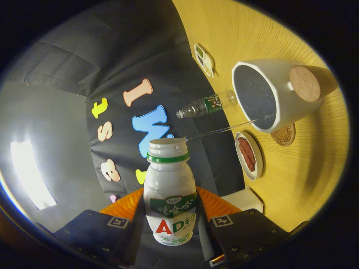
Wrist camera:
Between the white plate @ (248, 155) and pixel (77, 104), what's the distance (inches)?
Around 64.3 inches.
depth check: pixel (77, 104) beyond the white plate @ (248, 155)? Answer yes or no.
Yes.
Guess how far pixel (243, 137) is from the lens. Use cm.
Around 32.6 centimeters.
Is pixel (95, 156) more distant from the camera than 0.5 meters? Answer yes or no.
Yes.
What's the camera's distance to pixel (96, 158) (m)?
Around 1.016 meters.
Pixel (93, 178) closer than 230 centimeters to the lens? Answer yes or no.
Yes.
